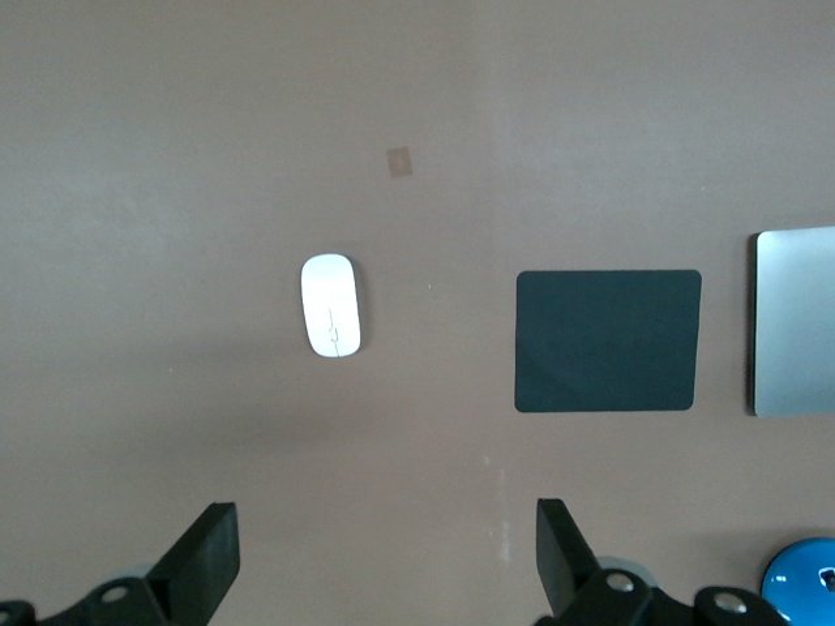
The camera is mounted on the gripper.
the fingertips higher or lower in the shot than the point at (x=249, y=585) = higher
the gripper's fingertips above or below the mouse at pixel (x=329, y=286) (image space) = below
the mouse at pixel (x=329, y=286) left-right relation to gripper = left
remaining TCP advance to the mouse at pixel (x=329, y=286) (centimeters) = 39
